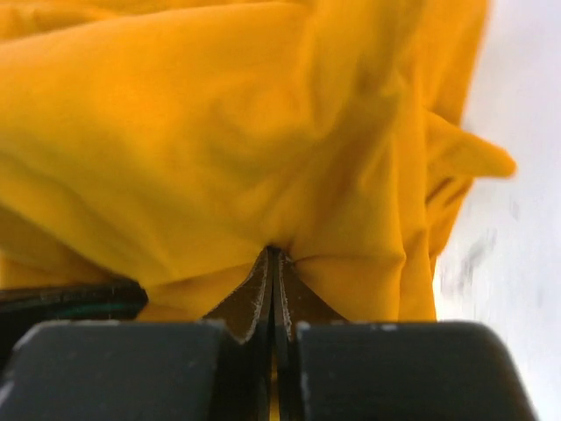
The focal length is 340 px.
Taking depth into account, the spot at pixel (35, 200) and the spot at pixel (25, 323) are 4.6 centimeters apart.
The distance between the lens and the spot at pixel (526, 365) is 14.1 centimeters.
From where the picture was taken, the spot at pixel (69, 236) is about 13.9 centimeters away.
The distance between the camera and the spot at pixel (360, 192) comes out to 12.5 centimeters.
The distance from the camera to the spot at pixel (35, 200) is 13.1 centimeters.
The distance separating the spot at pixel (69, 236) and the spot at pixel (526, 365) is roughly 19.6 centimeters.
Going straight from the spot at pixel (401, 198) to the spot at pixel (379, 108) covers 3.4 centimeters.
